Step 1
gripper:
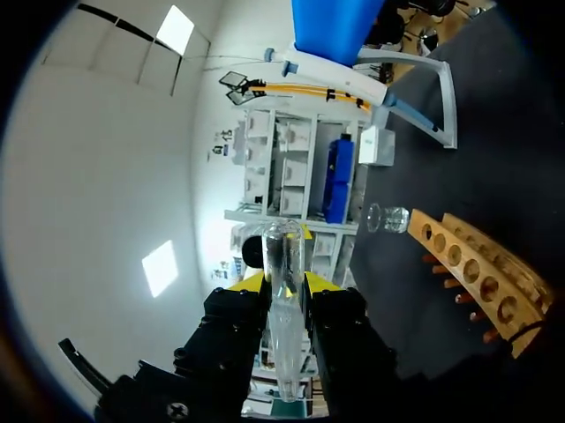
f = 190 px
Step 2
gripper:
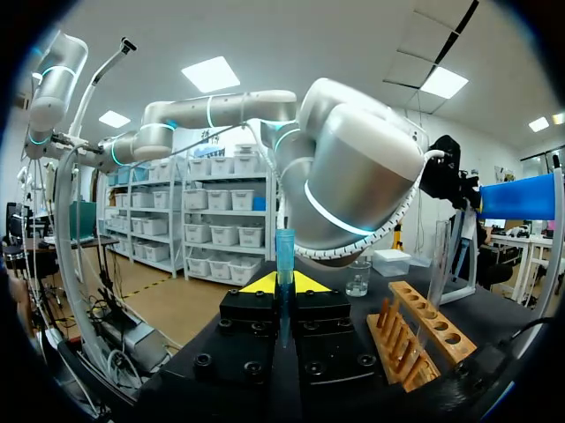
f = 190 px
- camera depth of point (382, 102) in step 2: 2.3 metres
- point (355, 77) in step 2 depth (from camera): 1.8 metres
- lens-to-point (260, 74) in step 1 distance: 2.0 metres
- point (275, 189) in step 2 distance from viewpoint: 2.0 metres
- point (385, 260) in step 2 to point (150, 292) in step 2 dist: 2.3 metres
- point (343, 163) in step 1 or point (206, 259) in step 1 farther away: point (206, 259) in step 1
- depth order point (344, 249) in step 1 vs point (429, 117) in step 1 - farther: point (344, 249) in step 1
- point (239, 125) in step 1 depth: 2.2 metres
